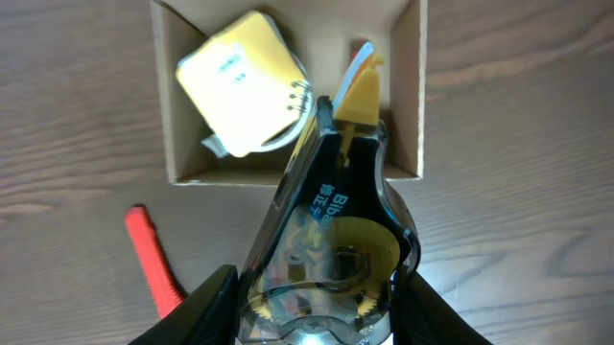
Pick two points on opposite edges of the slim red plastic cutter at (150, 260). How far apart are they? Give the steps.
Actual span ≈ 2.7 cm
Edge pixels: (140, 264), (165, 256)
Apparent span = √((165 - 140)² + (264 - 256)²) = 26 px
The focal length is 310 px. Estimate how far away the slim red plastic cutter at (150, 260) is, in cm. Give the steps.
Distance from the camera = focal length × actual span / apparent span = 310 × 2.7 / 26 = 32.2 cm
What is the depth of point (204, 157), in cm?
27.6
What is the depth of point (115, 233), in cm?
35.2
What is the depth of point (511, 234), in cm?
32.9
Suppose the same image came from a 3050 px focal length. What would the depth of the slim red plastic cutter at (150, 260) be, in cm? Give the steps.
Distance from the camera = focal length × actual span / apparent span = 3050 × 2.7 / 26 = 316.7 cm
